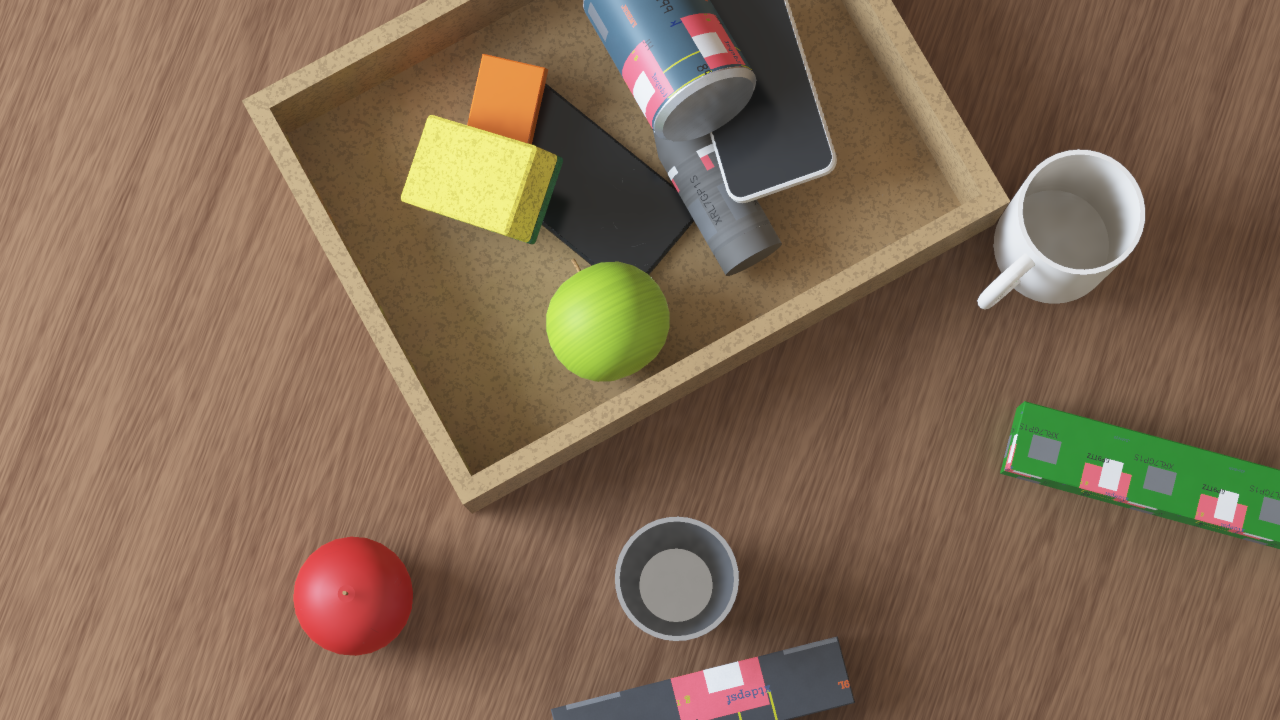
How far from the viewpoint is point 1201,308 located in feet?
5.28

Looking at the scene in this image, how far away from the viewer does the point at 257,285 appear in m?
1.62

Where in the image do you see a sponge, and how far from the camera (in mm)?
[482, 179], 1537 mm

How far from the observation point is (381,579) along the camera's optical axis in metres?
1.52

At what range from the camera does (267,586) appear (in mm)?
1588

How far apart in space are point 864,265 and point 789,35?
0.17 m

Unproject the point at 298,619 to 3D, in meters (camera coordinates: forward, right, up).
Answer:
(1.543, -0.219, -0.166)

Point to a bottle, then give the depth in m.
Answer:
[713, 206], 1.575 m

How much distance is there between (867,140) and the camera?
1.62m

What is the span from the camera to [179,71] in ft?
5.37

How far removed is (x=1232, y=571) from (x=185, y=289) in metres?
0.72

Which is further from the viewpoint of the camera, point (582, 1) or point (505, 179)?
point (582, 1)

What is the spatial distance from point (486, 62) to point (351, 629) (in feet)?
1.25

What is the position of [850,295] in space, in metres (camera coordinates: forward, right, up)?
(1.564, 0.137, 0.042)

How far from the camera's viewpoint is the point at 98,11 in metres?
1.64

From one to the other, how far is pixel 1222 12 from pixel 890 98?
23.5 cm

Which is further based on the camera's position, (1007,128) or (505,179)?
(1007,128)

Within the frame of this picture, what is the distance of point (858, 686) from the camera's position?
1575 mm
